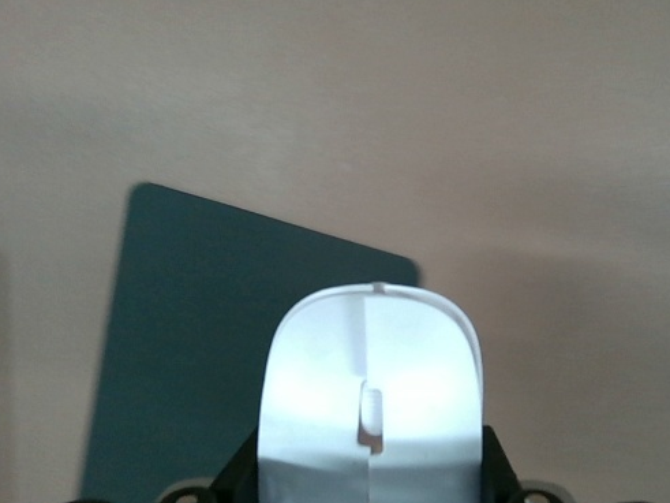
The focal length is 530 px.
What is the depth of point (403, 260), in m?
0.278
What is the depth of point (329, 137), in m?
0.270
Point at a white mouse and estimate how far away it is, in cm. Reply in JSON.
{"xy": [370, 428], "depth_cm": 12.5}
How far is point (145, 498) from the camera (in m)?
0.316
